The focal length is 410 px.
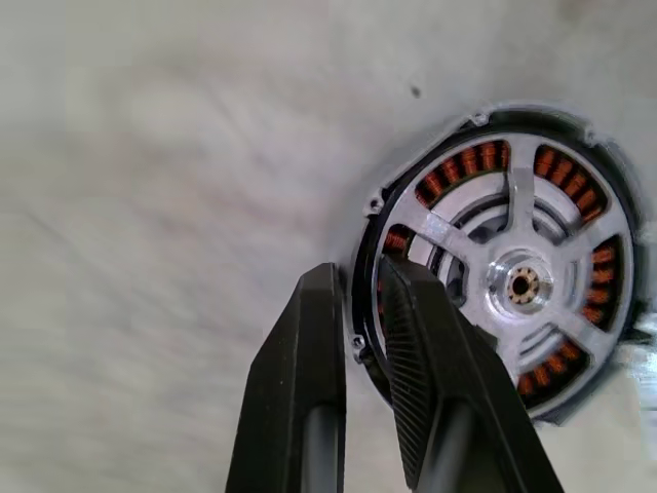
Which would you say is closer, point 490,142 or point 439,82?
point 490,142

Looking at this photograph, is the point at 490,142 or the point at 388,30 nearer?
the point at 490,142

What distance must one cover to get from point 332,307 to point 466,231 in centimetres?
5.4

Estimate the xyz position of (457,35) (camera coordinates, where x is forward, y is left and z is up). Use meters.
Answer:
(0.136, -0.046, 0.071)

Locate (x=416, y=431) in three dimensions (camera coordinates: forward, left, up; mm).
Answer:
(66, -15, -30)

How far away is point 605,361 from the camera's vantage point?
120mm

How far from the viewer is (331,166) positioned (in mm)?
133

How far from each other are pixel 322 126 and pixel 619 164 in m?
0.090

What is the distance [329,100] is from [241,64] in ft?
0.096

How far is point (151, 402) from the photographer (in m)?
0.135

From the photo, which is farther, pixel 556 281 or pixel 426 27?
pixel 426 27

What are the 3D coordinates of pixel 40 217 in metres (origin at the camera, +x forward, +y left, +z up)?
(0.120, 0.085, 0.008)

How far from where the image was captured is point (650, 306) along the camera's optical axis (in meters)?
0.123

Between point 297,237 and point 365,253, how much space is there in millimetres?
32

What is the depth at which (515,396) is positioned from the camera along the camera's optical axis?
0.200 ft

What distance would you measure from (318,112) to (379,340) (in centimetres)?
7.4

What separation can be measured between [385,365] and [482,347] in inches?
1.67

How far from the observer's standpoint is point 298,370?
0.205 ft

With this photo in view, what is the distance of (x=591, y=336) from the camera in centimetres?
11.7

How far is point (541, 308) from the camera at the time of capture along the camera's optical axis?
0.113 meters

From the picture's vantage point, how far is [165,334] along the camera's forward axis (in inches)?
5.23
